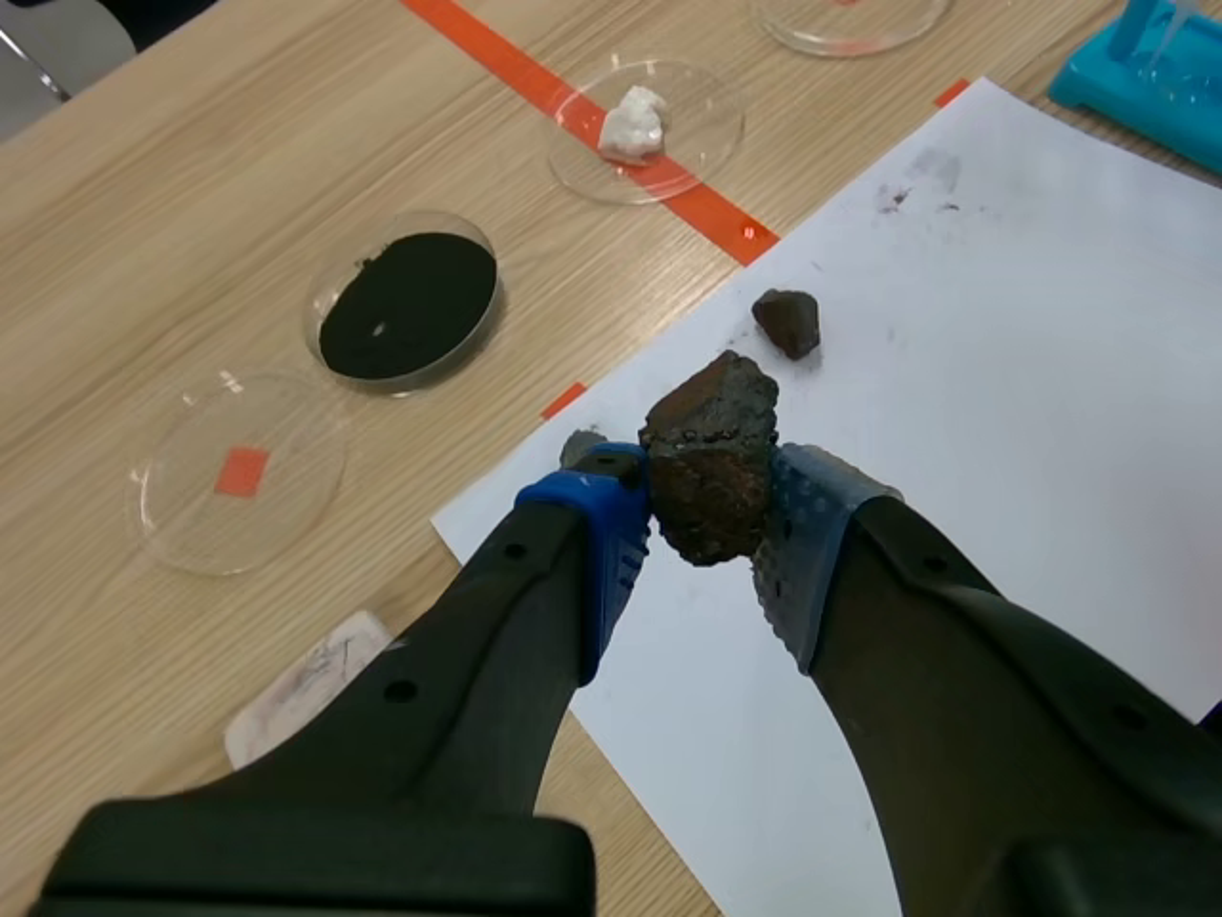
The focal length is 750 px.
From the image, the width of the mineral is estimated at 2.0 centimeters.
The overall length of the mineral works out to 3.5 centimeters.
